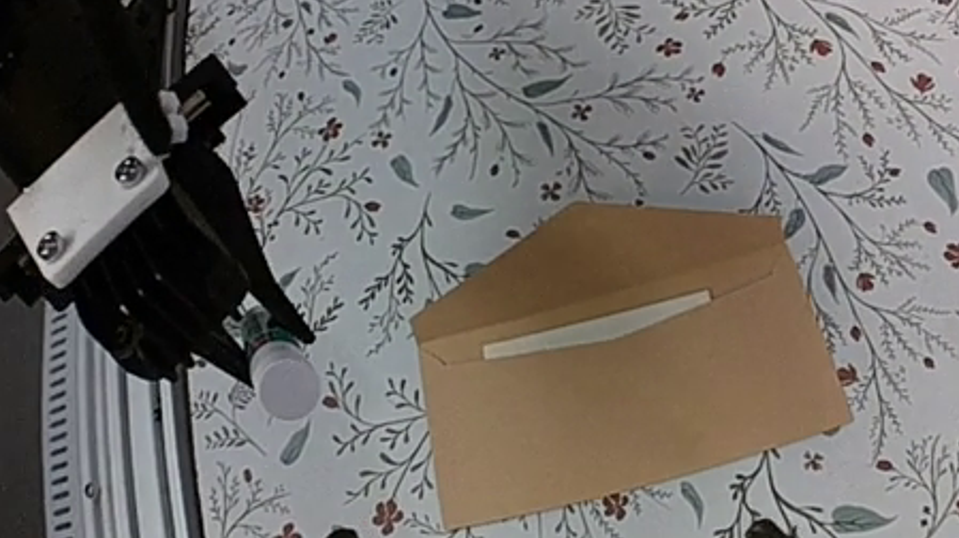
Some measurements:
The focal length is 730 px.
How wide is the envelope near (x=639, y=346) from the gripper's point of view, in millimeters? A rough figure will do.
152 mm.
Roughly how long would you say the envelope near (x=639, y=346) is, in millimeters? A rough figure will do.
217 mm.
